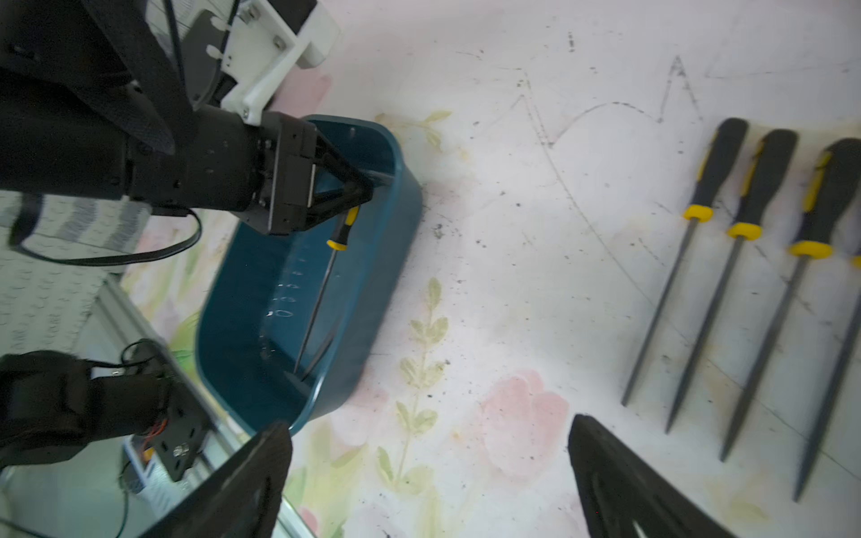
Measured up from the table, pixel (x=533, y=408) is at 0 mm.
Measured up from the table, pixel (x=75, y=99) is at 203 mm.
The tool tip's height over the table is 142 mm.
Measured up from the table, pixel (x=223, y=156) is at 150 mm.
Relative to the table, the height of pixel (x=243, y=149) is 142 mm.
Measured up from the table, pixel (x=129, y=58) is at 200 mm.
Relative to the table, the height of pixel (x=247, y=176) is 136 mm.
